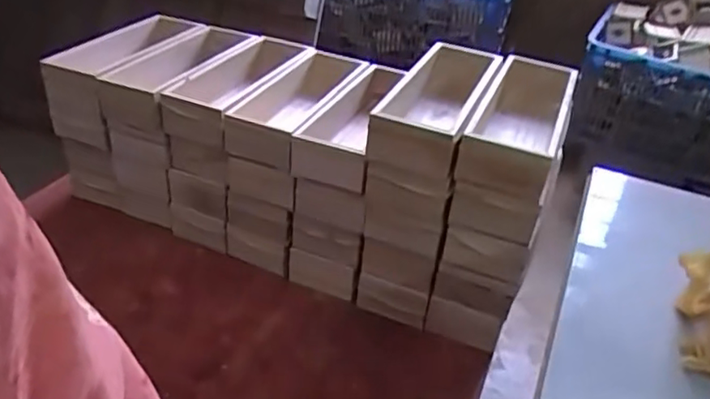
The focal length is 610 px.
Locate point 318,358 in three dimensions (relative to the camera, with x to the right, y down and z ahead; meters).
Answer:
(-0.047, 0.205, 0.790)

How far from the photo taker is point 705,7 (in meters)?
1.747

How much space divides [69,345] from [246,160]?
2.051 ft

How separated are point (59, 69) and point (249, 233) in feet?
1.187

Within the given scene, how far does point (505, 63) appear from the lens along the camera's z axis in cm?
86.2

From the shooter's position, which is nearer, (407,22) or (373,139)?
(373,139)

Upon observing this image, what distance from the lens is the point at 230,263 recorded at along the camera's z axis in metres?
0.919

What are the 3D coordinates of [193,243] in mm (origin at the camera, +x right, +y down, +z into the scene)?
(-257, 70, 971)

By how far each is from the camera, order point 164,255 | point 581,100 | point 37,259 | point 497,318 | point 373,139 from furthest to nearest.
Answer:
point 581,100 > point 164,255 > point 497,318 > point 373,139 > point 37,259

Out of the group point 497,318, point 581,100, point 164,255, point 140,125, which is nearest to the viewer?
point 497,318

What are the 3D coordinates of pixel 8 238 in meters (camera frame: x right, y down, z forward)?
(-0.116, 0.013, 0.204)

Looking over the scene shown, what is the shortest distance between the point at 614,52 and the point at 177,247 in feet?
4.238

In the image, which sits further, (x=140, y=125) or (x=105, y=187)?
(x=105, y=187)

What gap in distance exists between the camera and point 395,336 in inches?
32.98

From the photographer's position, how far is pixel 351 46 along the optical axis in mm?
1968

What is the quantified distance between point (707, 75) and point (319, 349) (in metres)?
1.361

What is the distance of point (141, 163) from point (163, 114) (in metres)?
0.099

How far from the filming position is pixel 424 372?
76.8cm

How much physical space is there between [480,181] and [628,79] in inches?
45.43

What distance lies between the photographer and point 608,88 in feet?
5.455

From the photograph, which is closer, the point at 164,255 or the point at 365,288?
the point at 365,288

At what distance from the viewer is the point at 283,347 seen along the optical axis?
2.609 feet

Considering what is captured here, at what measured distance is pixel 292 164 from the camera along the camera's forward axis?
79.7 centimetres
